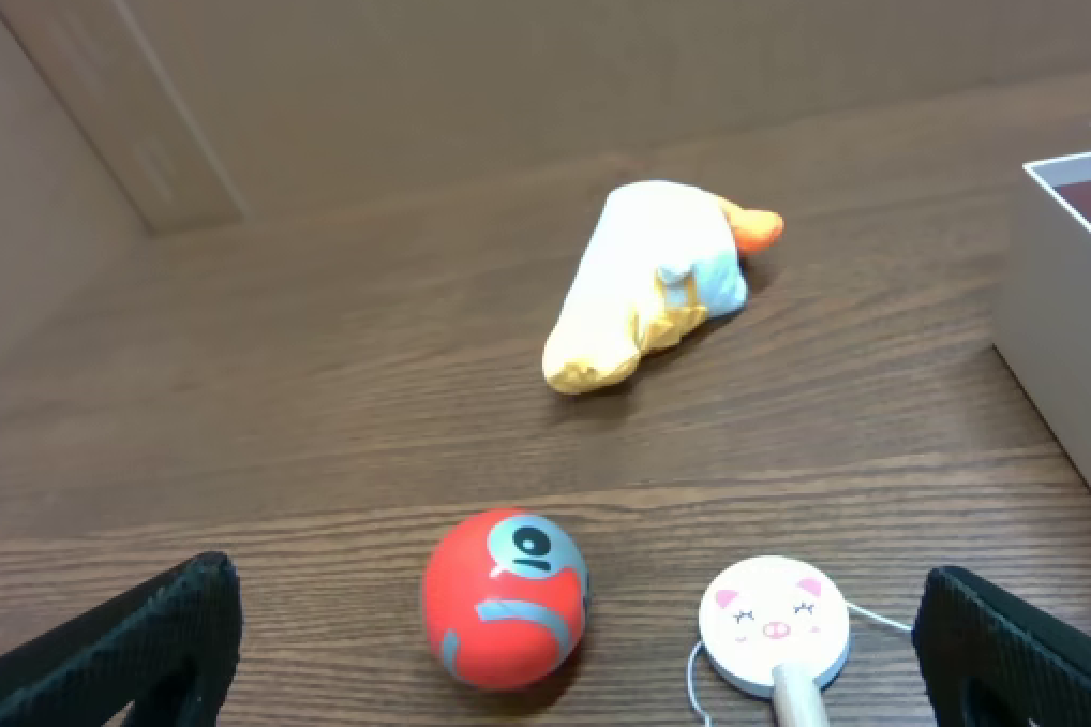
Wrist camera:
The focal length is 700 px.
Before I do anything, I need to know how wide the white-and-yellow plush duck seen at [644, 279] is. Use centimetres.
about 7.2 centimetres
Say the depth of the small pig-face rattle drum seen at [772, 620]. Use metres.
about 0.236 metres
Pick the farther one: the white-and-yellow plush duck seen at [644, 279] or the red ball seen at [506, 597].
the white-and-yellow plush duck
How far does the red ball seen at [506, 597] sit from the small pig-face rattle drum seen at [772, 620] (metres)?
about 0.092 metres
